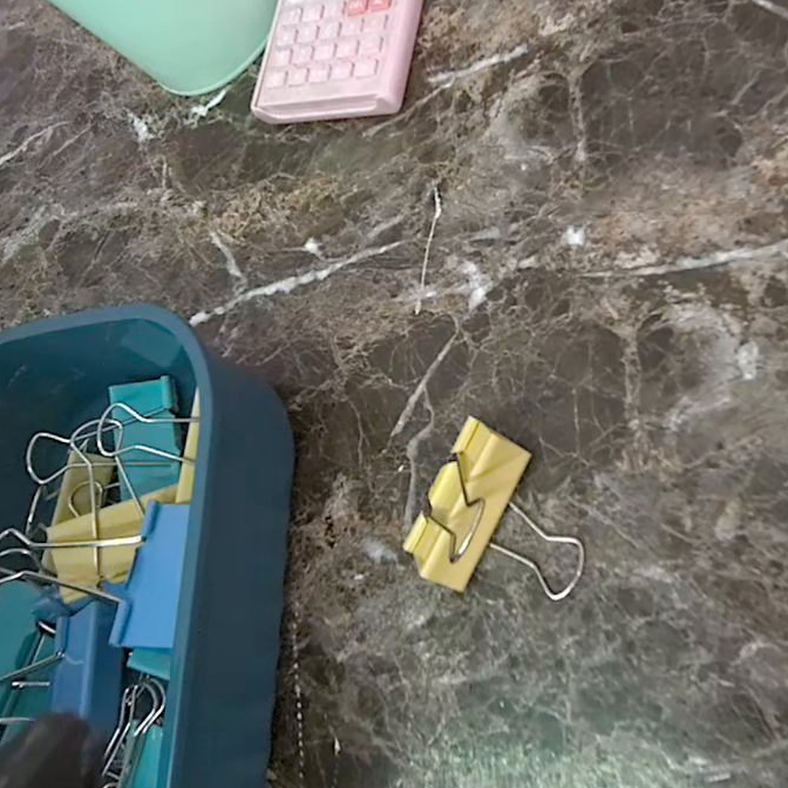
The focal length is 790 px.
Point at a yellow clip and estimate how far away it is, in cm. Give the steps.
Location: (474, 487)
Opposite edges: (427, 578), (501, 436)
Size in the image = sqrt((501 - 427)**2 + (578 - 436)**2) = 160 px
True size ~ 5.0 cm
Depth = focal length * true size / size in the image = 790 * 5.0 / 160 = 24.7 cm
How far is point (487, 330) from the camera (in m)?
0.302
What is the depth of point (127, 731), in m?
0.296
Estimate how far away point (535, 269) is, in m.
0.301
